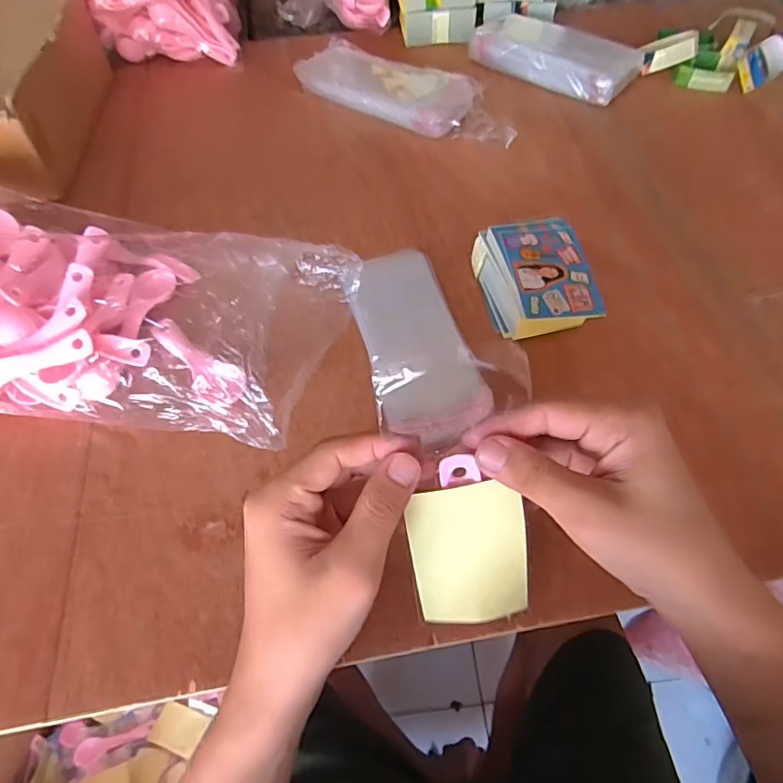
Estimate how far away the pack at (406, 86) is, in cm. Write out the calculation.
Edge pixels: (294, 66), (517, 132)
Real size ≈ 27.9 cm
Size in pixels = √((517 − 294)² + (132 − 66)²) = 233 px
Focal length ≈ 530 px
Distance from the camera = focal length × real size / size in pixels = 530 × 27.9 / 233 = 63.5 cm
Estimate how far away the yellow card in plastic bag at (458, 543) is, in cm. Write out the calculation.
Edge pixels: (466, 485), (466, 624)
Real size ≈ 7.6 cm
Size in pixels = 624 − 485 = 139 px
Distance from the camera = focal length × real size / size in pixels = 530 × 7.6 / 139 = 29.0 cm
